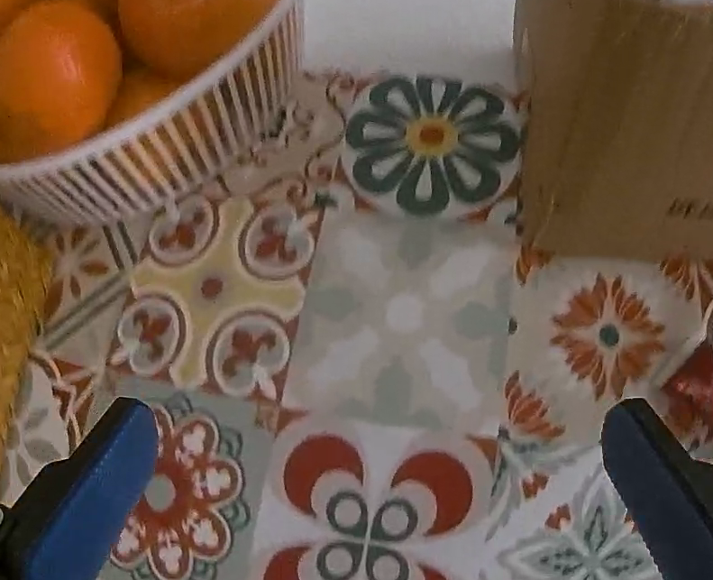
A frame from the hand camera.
**Pixel (458, 42): how much farther than pixel (546, 87)?**
12 cm.

**what is distance of pixel (38, 14) to the camera**
18 cm.

**Distance of pixel (343, 360) from the lens?**
24 cm.

